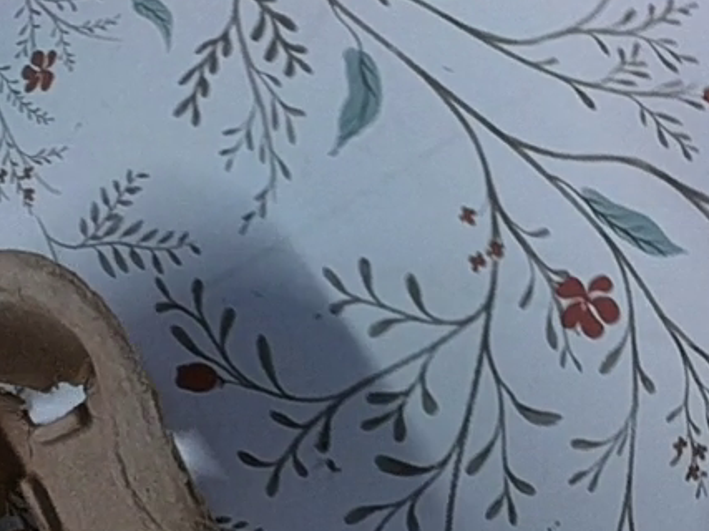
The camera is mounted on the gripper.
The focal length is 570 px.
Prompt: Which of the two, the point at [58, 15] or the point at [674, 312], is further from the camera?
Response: the point at [58, 15]

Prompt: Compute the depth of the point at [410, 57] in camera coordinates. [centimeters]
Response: 13.3 cm

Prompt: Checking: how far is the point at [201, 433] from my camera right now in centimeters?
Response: 13.0 cm

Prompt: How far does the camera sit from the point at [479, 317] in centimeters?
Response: 12.6 cm

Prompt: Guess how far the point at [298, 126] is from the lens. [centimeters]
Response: 13.4 cm

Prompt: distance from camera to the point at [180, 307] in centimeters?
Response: 13.3 cm

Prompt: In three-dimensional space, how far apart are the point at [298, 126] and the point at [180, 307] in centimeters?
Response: 5.2 cm

